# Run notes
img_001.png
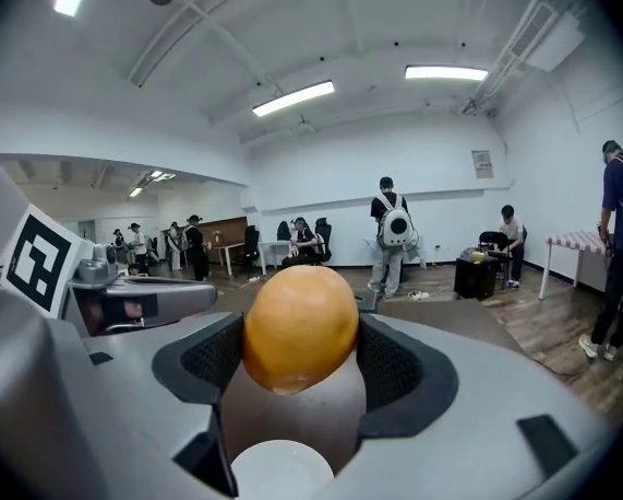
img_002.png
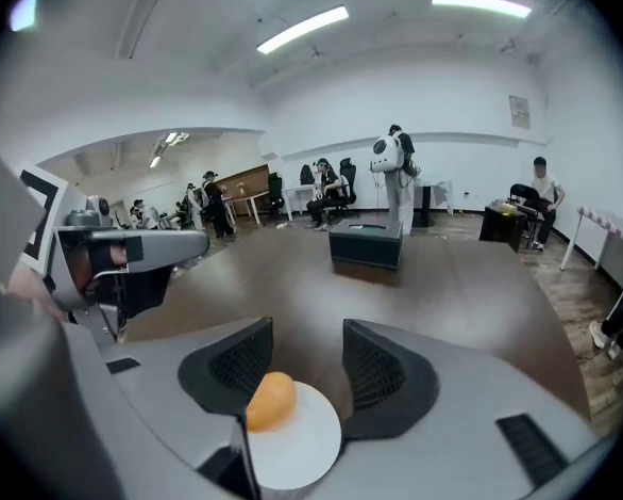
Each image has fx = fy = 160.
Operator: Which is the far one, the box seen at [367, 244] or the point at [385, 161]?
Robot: the point at [385, 161]
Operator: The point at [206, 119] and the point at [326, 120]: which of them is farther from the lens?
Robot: the point at [326, 120]
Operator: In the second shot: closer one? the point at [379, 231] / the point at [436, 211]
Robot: the point at [379, 231]
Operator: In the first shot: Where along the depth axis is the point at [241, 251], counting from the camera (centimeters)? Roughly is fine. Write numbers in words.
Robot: four hundred forty-five centimetres
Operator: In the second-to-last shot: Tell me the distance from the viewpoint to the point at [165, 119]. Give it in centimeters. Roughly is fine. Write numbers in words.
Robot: one hundred sixty-seven centimetres
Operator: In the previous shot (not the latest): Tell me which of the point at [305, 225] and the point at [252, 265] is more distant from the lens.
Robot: the point at [252, 265]
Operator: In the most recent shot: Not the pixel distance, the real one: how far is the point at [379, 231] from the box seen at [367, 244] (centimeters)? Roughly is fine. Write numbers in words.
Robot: five centimetres
